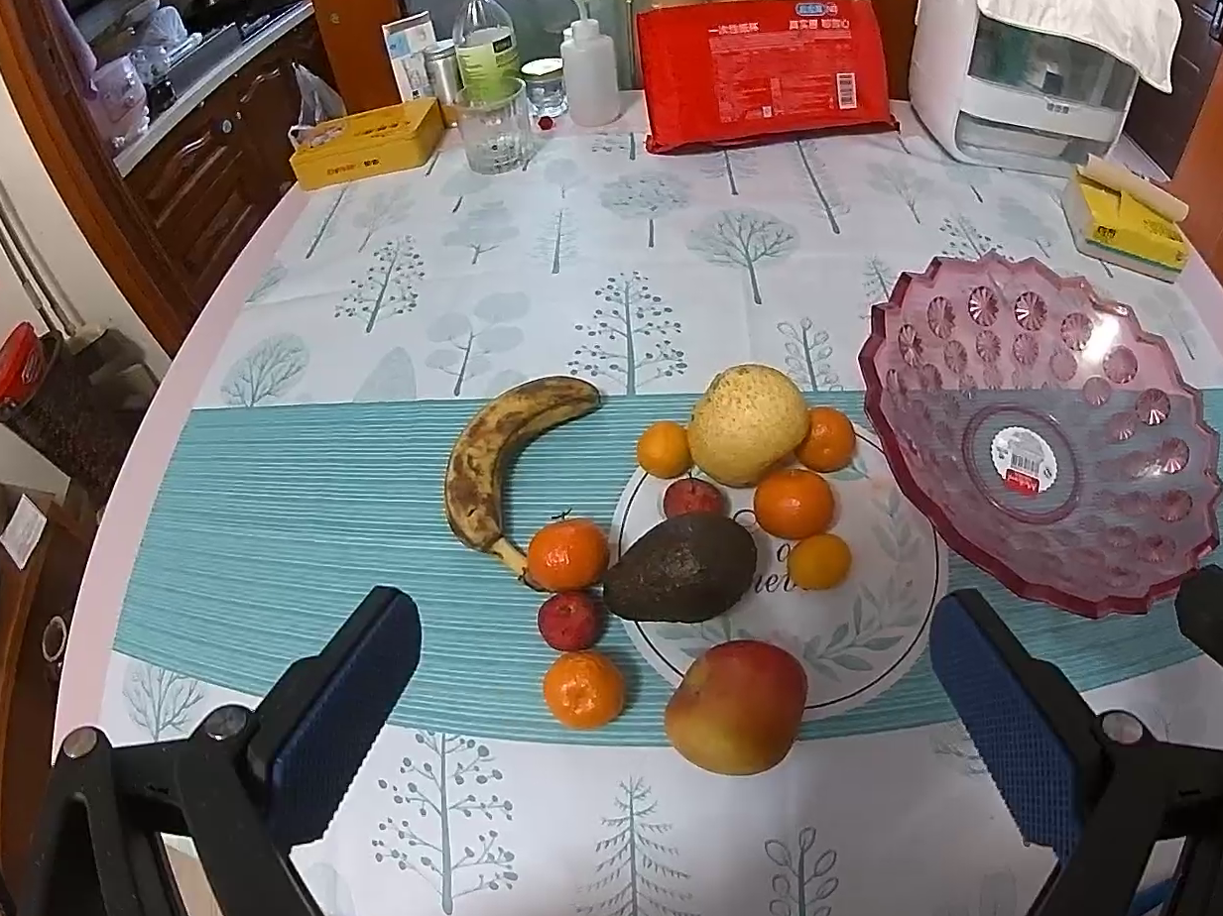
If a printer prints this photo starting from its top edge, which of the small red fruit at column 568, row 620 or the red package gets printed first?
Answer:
The red package.
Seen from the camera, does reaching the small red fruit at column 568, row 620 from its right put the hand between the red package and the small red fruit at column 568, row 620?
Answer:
Yes.
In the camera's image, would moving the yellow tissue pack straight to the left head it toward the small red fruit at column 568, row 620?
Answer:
Yes.
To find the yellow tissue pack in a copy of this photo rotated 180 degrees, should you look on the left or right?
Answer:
Left.
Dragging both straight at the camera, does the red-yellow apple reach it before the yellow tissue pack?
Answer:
Yes.
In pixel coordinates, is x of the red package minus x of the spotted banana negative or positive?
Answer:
Positive.
